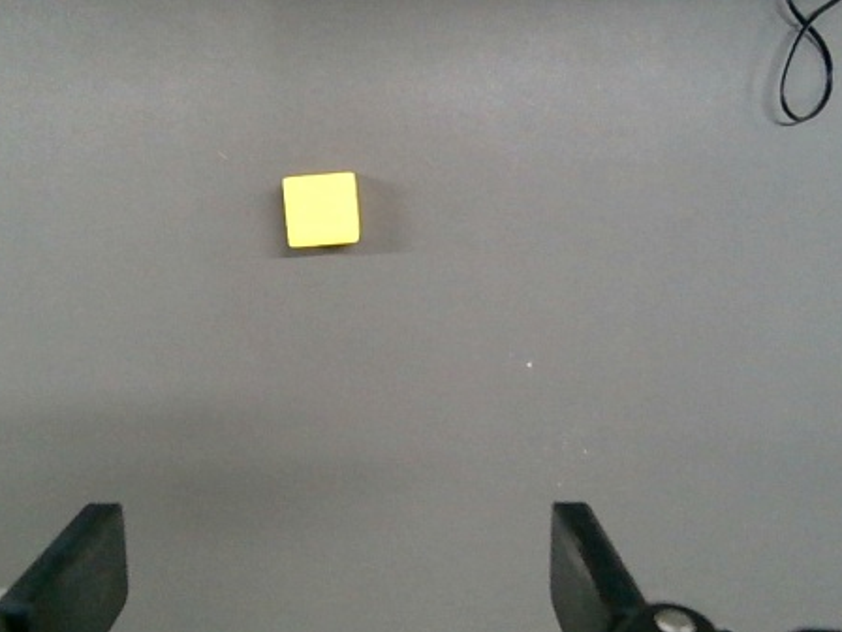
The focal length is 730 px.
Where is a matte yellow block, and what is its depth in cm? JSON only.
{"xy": [318, 202], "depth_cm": 50.8}
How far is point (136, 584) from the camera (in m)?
0.599
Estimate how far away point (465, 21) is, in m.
0.545
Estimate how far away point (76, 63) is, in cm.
54.8
